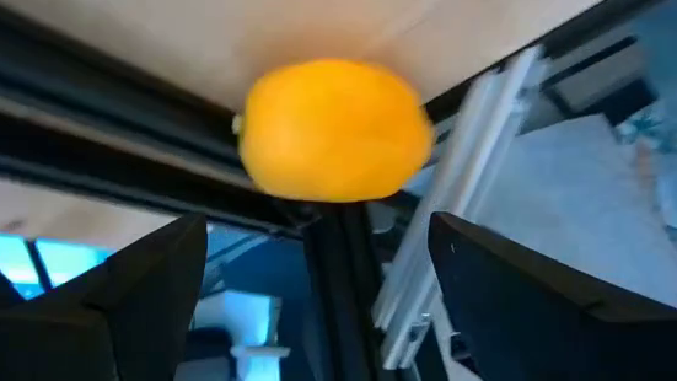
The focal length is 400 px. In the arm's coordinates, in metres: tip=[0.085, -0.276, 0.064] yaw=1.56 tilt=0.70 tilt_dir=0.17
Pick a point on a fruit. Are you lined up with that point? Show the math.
Fruit: at (334, 129)
Spot straight below the gripper: (280, 28)
Error right in the picture ~ 0.014 m
Error up in the picture ~ -0.013 m
Picture right, in the arm's axes = (cos(yaw), sin(yaw)) = (cos(1.56), sin(1.56)) = (0.011, 1.000)
Picture up, in the arm's axes = (-sin(yaw), cos(yaw)) = (-1.000, 0.011)
Move = error right * picture right + error up * picture up = 0.014 * (0.011, 1.000) + (-0.013) * (-1.000, 0.011) = (0.013, 0.014) m
Goal = tip + move = (0.085, -0.276) + (0.013, 0.014) = (0.098, -0.262) m
Length of the move = sqrt(0.013**2 + 0.014**2) = 0.019 m
Lined up (within 0.02 m)? 0.019 < 0.02, so yes
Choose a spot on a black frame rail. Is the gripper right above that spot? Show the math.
Black frame rail: at (75, 98)
Spot straight below the gripper: (280, 28)
Error right in the picture ~ -0.079 m
Error up in the picture ~ -0.009 m
Picture right, in the arm's axes = (cos(yaw), sin(yaw)) = (cos(1.56), sin(1.56)) = (0.011, 1.000)
Picture up, in the arm's axes = (-sin(yaw), cos(yaw)) = (-1.000, 0.011)
Move = error right * picture right + error up * picture up = -0.079 * (0.011, 1.000) + (-0.009) * (-1.000, 0.011) = (0.008, -0.079) m
Goal = tip + move = (0.085, -0.276) + (0.008, -0.079) = (0.093, -0.355) m
Length of the move = sqrt(0.008**2 + (-0.079)**2) = 0.079 m
Lined up (within 0.02 m)? 0.079 >= 0.02, so no
